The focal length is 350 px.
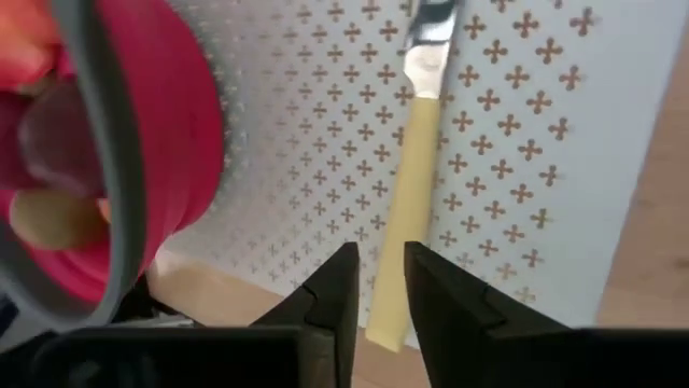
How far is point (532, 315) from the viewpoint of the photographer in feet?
0.198

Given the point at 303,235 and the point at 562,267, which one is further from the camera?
the point at 303,235

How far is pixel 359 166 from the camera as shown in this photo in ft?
0.478

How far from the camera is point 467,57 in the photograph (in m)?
0.113

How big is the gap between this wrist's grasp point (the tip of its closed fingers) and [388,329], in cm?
5.5

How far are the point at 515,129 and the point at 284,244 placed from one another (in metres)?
0.120

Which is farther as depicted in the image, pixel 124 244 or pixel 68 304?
pixel 68 304

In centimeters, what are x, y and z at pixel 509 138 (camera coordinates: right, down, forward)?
(5.4, -2.0, 11.4)

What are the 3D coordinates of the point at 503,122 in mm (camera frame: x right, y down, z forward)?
(51, -25, 114)

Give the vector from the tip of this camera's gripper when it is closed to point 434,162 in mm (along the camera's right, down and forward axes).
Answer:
(21, -31, 17)

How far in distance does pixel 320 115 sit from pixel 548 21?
86 millimetres

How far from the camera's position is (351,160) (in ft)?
0.478

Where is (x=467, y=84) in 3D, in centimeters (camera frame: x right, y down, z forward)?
(4.0, -3.8, 11.6)

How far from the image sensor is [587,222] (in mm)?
111

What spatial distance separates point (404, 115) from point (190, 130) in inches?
3.46

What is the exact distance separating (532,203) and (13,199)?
0.834 ft

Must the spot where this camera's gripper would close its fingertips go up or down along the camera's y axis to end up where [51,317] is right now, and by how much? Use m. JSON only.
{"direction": "down", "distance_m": 0.043}

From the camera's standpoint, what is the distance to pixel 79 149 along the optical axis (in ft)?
0.445

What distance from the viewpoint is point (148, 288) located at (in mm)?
582

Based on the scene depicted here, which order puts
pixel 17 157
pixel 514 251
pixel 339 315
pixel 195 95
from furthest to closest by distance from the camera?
pixel 17 157, pixel 195 95, pixel 514 251, pixel 339 315

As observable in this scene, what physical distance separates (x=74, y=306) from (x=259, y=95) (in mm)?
149

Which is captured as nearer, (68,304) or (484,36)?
(484,36)

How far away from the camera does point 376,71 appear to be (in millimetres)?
129

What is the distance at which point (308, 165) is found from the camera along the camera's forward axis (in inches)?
6.24

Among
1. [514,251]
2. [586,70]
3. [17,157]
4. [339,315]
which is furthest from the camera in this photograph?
[17,157]

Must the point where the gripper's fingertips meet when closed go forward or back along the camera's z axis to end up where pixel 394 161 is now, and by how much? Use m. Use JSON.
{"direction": "forward", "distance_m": 0.027}

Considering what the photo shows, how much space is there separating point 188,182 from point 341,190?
0.067 metres
